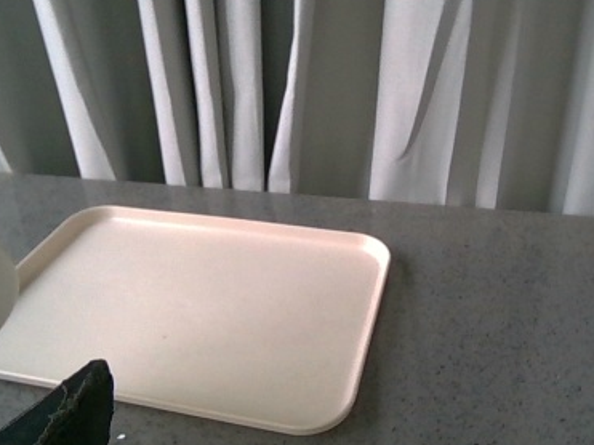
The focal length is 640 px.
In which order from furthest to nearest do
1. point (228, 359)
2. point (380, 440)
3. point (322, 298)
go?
point (322, 298)
point (228, 359)
point (380, 440)

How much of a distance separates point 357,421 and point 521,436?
0.101 meters

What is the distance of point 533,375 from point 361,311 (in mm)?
136

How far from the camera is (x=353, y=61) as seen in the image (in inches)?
23.26

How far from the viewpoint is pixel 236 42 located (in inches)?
23.07

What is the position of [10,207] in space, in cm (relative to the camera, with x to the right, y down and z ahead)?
(-29.4, -1.5, 66.6)

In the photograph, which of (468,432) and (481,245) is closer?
(468,432)

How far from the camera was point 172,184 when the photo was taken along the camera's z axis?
0.697m

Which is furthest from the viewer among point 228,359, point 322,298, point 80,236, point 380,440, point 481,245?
point 80,236

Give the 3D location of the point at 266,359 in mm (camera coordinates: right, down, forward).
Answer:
(-21, 97, 452)

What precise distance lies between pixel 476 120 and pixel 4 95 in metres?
0.494

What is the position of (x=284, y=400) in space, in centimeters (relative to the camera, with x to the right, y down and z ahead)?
(-0.8, 11.7, 41.6)

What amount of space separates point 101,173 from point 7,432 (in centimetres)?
66.3

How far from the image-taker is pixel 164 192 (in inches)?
26.88

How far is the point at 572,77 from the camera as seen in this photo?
556 millimetres

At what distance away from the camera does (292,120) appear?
61.5cm

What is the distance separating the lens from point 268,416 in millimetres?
404

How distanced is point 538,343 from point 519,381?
0.150 ft

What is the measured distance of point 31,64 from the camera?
68.6 cm

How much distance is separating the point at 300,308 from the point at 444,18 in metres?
0.257

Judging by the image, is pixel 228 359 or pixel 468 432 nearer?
pixel 468 432

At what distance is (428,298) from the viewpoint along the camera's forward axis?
1.661 feet

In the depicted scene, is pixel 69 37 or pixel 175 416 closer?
pixel 175 416
